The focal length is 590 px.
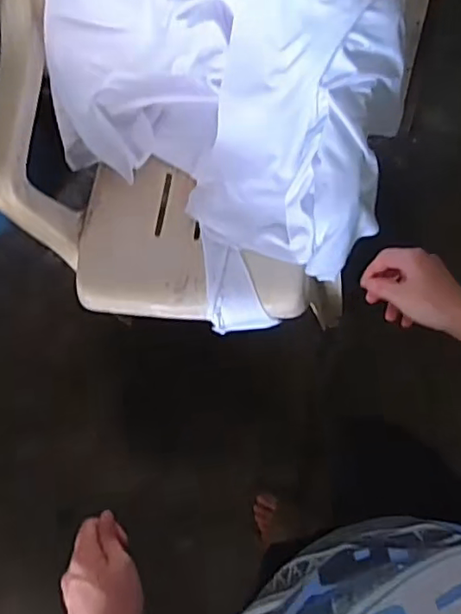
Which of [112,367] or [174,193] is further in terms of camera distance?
[112,367]

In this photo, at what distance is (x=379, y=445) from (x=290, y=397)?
9.81 inches

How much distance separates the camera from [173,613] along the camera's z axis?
1.235m

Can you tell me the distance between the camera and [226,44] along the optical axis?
859 mm

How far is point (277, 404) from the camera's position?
1281 mm

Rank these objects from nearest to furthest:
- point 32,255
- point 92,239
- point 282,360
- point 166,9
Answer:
point 166,9
point 92,239
point 282,360
point 32,255

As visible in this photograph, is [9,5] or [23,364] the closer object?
[9,5]

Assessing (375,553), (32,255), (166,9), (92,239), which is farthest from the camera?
(32,255)

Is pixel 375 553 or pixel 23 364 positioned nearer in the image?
pixel 375 553

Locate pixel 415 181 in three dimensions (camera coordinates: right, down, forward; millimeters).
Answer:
(476, -324, 1449)

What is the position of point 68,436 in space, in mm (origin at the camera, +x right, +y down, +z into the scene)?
(-360, 280, 1440)

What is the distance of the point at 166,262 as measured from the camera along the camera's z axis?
1029mm

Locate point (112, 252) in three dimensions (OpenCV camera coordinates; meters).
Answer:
(-0.201, -0.100, 1.044)

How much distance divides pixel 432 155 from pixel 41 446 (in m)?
1.147

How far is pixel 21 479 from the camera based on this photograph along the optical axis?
1.426 meters

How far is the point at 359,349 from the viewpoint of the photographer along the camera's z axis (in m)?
1.244

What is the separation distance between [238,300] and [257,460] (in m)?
0.440

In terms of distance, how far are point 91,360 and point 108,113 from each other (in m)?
0.613

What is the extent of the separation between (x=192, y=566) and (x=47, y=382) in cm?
51.7

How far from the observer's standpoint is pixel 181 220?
1043 millimetres

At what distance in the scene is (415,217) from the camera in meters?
1.477

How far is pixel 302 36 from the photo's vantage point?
795 millimetres

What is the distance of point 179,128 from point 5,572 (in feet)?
3.305
